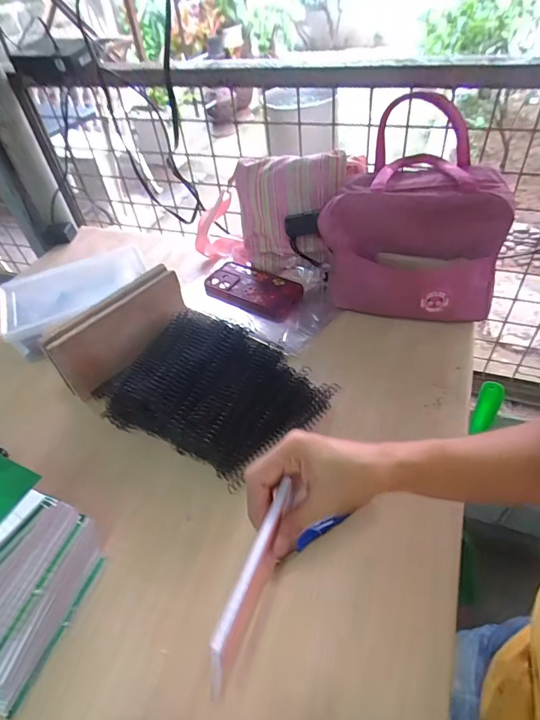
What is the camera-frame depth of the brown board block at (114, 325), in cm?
56.6
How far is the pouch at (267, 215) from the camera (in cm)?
66.4
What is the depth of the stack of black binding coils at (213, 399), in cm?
52.4
